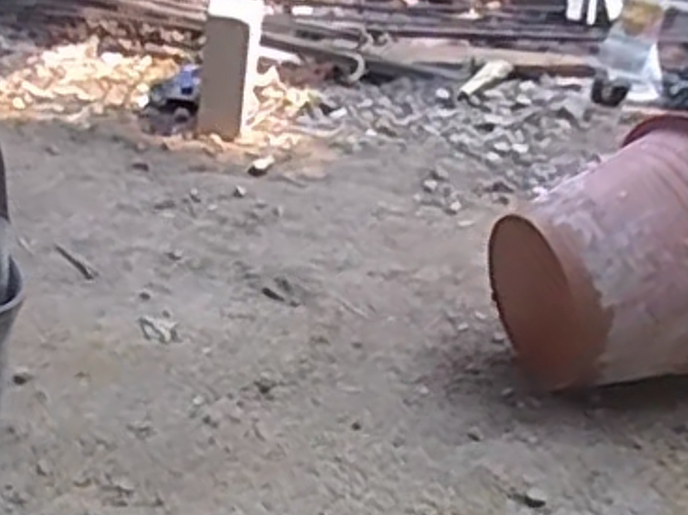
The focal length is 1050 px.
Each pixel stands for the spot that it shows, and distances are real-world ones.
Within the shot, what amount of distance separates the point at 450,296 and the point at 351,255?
15.4cm

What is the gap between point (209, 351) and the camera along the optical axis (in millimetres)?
1127

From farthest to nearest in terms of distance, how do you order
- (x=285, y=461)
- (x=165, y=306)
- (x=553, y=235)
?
1. (x=165, y=306)
2. (x=553, y=235)
3. (x=285, y=461)

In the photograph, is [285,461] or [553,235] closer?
[285,461]

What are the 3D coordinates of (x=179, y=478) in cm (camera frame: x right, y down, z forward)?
(-14.9, 20.0, 93.0)

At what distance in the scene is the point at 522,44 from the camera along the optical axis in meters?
2.238

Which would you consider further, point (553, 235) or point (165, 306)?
point (165, 306)

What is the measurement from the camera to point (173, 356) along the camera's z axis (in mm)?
1110

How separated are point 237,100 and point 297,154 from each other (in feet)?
0.475

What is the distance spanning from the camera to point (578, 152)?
1900 millimetres

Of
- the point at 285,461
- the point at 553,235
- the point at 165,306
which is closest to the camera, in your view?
the point at 285,461

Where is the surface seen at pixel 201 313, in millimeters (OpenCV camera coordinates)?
(-166, 65, 1217)

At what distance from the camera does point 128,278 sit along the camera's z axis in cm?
128.6

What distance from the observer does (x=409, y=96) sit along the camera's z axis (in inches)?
80.55

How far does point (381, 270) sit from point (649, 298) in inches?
15.45

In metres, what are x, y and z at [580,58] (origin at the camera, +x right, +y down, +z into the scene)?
(0.437, -0.368, 2.151)

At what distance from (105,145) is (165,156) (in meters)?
0.103

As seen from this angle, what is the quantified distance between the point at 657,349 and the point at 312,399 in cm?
33.6

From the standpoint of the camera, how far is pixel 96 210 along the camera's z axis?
1.461 m

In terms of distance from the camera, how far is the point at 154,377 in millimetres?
1066

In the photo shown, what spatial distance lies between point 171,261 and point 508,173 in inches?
26.85

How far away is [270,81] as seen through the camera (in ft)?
6.743
